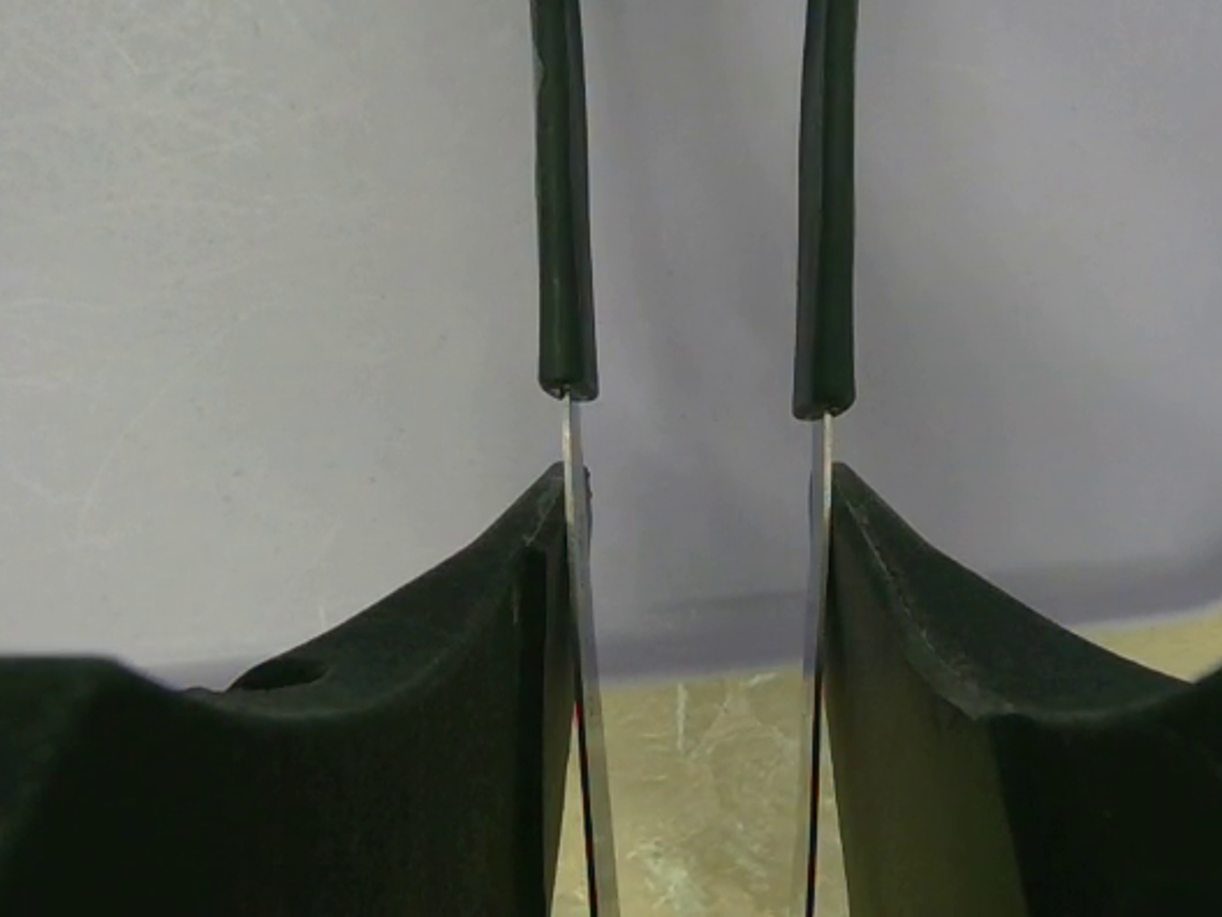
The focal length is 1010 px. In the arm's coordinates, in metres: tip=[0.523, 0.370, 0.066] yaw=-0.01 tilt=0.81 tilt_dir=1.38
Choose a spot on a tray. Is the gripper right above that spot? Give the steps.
Tray: at (130, 406)
Going straight down, the gripper lands at: (661, 436)
Error right in the image: about -0.093 m
Error up in the image: about 0.008 m
Image right, in the arm's axes = (cos(yaw), sin(yaw)) = (cos(-0.01), sin(-0.01)) = (1.000, -0.010)
Image up, in the arm's axes = (-sin(yaw), cos(yaw)) = (0.010, 1.000)
Move = error right * image right + error up * image up = -0.093 * (1.000, -0.010) + 0.008 * (0.010, 1.000) = (-0.093, 0.009) m
Goal = tip + move = (0.523, 0.370) + (-0.093, 0.009) = (0.430, 0.379) m
Length of the move = sqrt((-0.093)^2 + 0.009^2) = 0.093 m
Lined up (within 0.02 m)? 0.093 >= 0.02, so no
